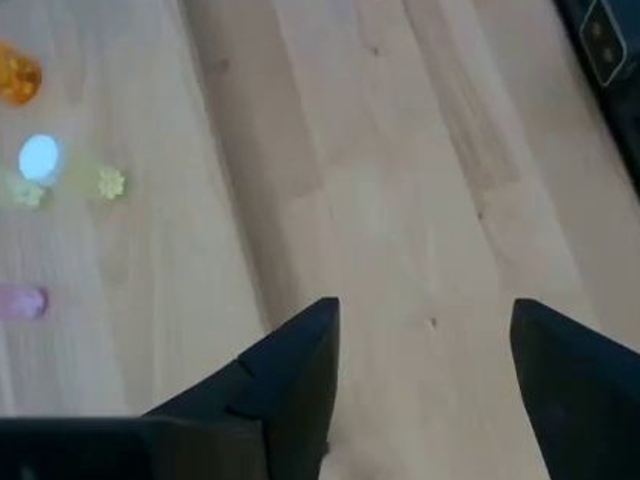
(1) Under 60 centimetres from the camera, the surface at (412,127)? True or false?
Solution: true
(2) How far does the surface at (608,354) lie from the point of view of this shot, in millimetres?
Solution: Roughly 73 millimetres from the viewpoint.
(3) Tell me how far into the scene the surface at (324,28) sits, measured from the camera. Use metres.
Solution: The depth is 0.38 metres.
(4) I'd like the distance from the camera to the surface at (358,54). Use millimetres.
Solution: Roughly 368 millimetres from the viewpoint.
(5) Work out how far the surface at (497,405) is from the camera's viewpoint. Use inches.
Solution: Estimated at 12 inches.
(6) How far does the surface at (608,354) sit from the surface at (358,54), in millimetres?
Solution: They're about 333 millimetres apart.
